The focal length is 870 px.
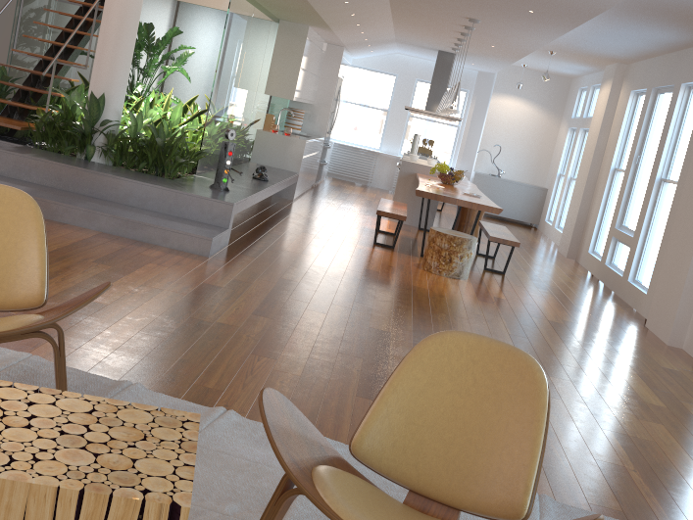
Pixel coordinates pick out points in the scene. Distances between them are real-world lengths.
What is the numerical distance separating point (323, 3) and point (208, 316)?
15.4 feet

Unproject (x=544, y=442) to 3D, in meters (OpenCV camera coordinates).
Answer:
(0.56, 0.52, 2.52)

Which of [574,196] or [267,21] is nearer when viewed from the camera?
[267,21]

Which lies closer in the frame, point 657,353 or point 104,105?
point 657,353

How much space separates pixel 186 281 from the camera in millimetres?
5730

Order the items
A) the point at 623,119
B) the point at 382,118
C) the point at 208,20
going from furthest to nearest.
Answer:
1. the point at 382,118
2. the point at 208,20
3. the point at 623,119

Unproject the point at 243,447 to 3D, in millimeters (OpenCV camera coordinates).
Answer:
(-392, 711, 3332)

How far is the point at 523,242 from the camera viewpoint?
41.9 feet

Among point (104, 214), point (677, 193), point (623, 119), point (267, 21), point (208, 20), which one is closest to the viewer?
point (104, 214)

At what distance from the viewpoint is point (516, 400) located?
2613mm

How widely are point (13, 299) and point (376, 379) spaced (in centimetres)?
196

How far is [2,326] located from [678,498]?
2894 mm

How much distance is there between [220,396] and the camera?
3.81 m

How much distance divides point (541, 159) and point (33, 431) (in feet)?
47.8

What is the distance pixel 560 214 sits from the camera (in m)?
13.9

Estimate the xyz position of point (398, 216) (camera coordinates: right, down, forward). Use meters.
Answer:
(0.54, -0.45, 9.00)

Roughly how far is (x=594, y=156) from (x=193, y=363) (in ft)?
29.0

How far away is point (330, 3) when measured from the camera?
8704 millimetres

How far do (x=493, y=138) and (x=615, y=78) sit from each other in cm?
418

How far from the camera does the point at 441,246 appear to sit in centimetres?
818

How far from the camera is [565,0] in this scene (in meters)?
6.77

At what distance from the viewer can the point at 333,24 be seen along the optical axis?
1051 cm

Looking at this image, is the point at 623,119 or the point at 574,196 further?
the point at 574,196
